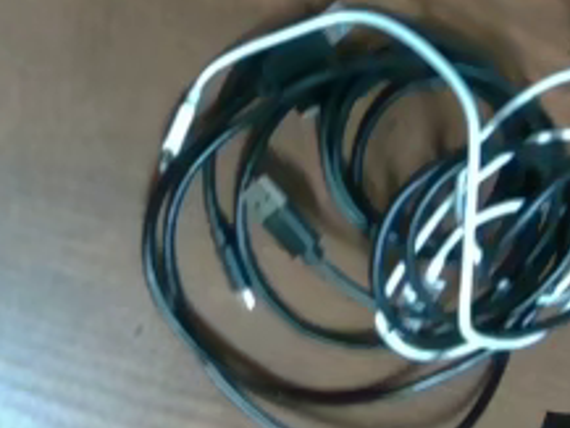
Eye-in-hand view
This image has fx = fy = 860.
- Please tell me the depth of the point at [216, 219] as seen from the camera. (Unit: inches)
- In this image, the depth of the point at [216, 219] is roughly 12.5 inches.
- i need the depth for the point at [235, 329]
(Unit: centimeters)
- Measured from the camera, the point at [235, 329] is 32.5 centimeters away.
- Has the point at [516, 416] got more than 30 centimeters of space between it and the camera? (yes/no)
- Yes.
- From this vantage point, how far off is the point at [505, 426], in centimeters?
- The point at [505, 426] sits 37.1 centimeters from the camera.
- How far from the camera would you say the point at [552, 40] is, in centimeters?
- The point at [552, 40] sits 35.8 centimeters from the camera.
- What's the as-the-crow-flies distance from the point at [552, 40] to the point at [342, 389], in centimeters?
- The vector from the point at [552, 40] to the point at [342, 389] has a length of 16.6 centimeters.
